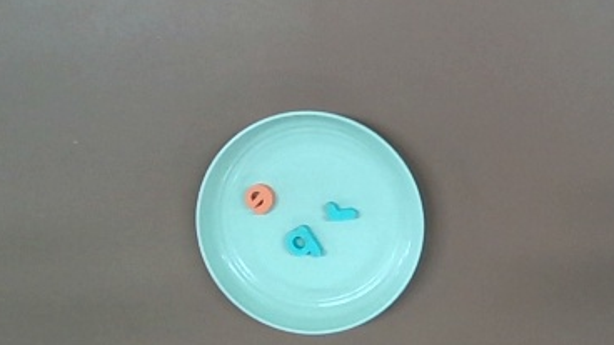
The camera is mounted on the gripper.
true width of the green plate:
19.7 cm
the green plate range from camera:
57.0 cm
